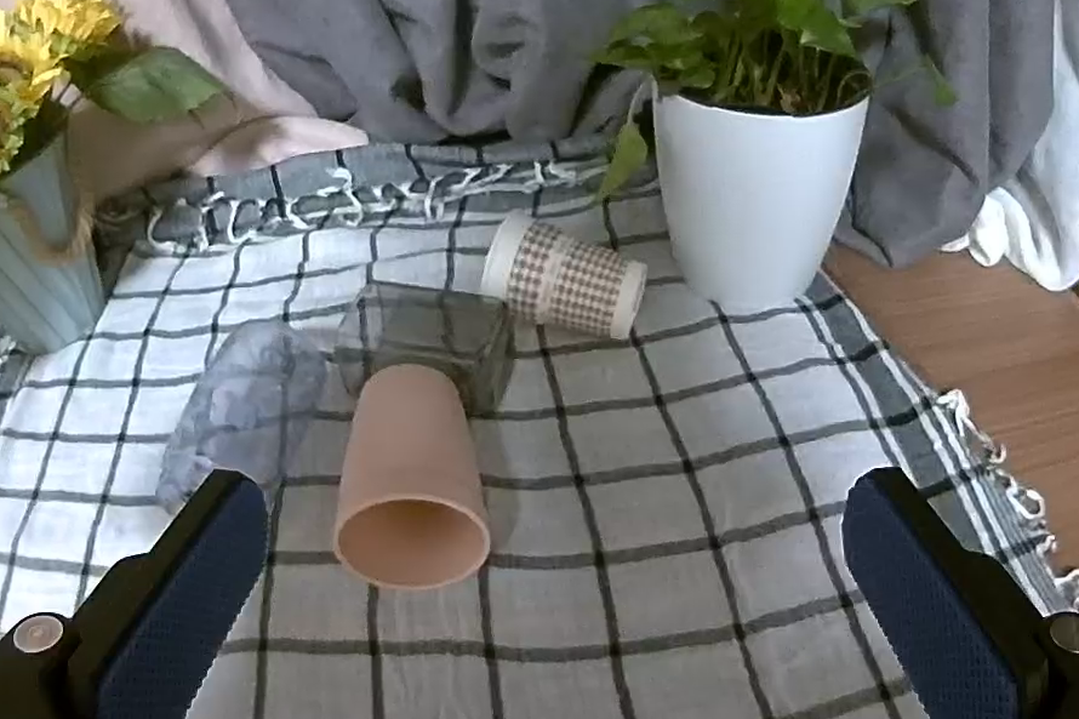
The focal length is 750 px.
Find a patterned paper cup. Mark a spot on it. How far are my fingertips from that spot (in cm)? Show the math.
Where the fingertips would meet: pixel (556, 470), depth ≈ 12.9 cm
Patterned paper cup: pixel (563, 272), depth ≈ 46.1 cm
Forward = object depth - fingertip depth = 46.1 - 12.9 = 33.2 cm
Right of the fingertips ≈ 0.7 cm
Down from the fingertips ≈ -3.2 cm
Total distance = √(forward² + right² + down²) = √(33.2² + 0.7² + (-3.2)²) = 33.4 cm
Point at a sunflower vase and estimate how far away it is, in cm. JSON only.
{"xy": [29, 260], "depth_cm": 45.3}
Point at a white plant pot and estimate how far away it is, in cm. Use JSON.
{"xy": [757, 199], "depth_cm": 43.7}
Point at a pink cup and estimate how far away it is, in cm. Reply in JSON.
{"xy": [411, 478], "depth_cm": 32.2}
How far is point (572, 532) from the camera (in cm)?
37.1
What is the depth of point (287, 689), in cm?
30.0
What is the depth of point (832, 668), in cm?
29.2
